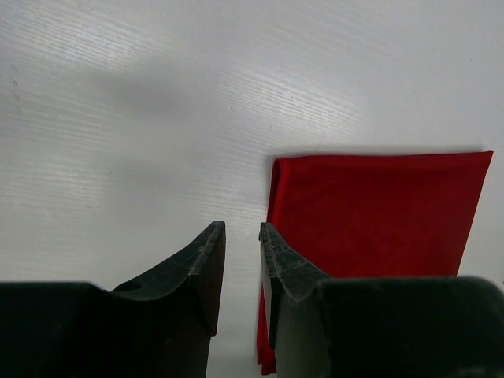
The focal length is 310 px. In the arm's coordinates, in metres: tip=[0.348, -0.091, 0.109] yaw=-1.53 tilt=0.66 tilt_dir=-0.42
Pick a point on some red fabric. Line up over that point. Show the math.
Red fabric: at (365, 216)
Spot straight below the gripper: (204, 177)
Error right in the picture ≈ 0.153 m
Error up in the picture ≈ -0.052 m
Picture right, in the arm's axes = (cos(yaw), sin(yaw)) = (cos(-1.53), sin(-1.53)) = (0.041, -0.999)
Picture up, in the arm's axes = (-sin(yaw), cos(yaw)) = (0.999, 0.041)
Move = error right · picture right + error up · picture up = 0.153 · (0.041, -0.999) + (-0.052) · (0.999, 0.041) = (-0.046, -0.155) m
Goal = tip + move = (0.348, -0.091) + (-0.046, -0.155) = (0.302, -0.246) m
Length of the move = √((-0.046)² + (-0.155)²) = 0.162 m
Lined up before the move (within 0.02 m)? 0.162 ≥ 0.02, so no
